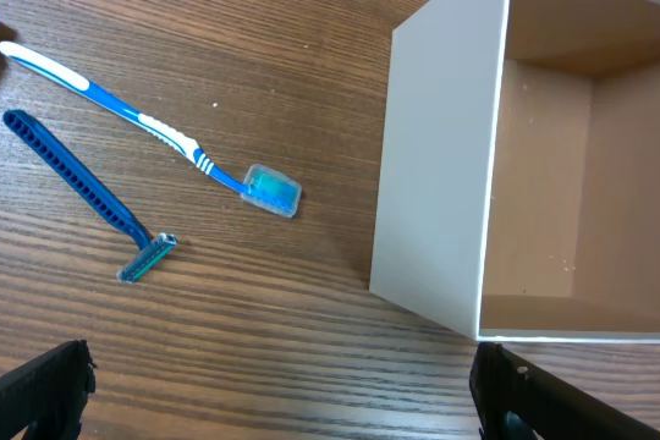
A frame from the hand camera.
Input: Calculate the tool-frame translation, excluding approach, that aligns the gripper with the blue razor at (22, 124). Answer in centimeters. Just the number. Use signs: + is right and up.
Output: (-14.2, 2.5)
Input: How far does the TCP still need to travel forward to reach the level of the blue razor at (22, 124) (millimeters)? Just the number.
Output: 145
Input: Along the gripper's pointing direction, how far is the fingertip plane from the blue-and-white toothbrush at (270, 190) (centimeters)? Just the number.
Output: 15.4
